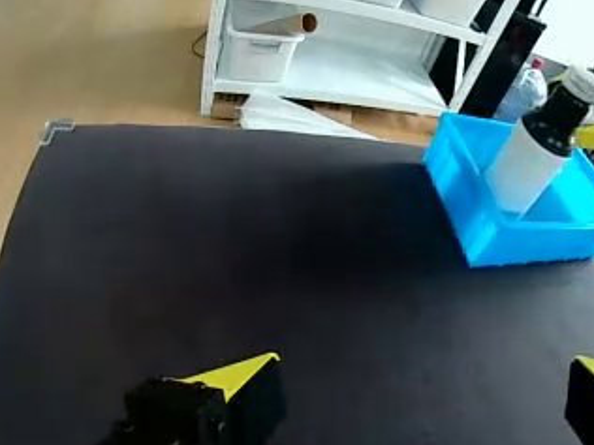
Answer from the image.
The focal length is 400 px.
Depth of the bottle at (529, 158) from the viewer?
12.7 inches.

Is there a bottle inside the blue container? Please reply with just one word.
Yes

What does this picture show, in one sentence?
It shows a gripper's view over a dark table with a bottle sitting in a blue bin and white shelves in the background.

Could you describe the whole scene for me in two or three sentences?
A dark tabletop fills most of the view, with a bright blue bin on the right holding a dark bottle with a white label and a white cap. Black gripper parts with yellow tips poke in along the bottom edge. Behind the table, a white shelving unit with white containers stands on a light brown floor.

